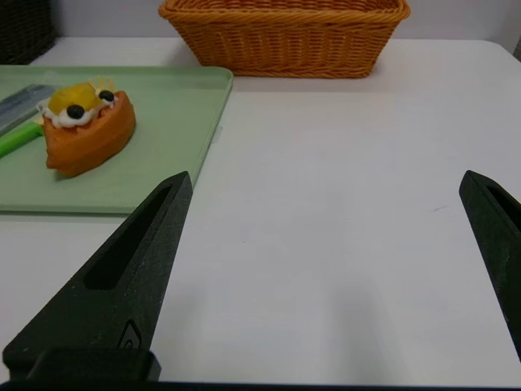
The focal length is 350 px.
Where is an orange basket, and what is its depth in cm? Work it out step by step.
Pixel: (286, 36)
Endpoints: (183, 39), (389, 39)
Size in pixels = 389 − 183 = 206 px
Actual size ≈ 24.4 cm
Depth = focal length × actual size / size in pixels = 350 × 24.4 / 206 = 41.5 cm
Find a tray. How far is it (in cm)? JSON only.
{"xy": [171, 136], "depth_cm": 35.3}
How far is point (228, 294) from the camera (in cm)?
22.1
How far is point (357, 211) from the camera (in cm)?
27.5
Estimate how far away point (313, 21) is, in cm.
38.4
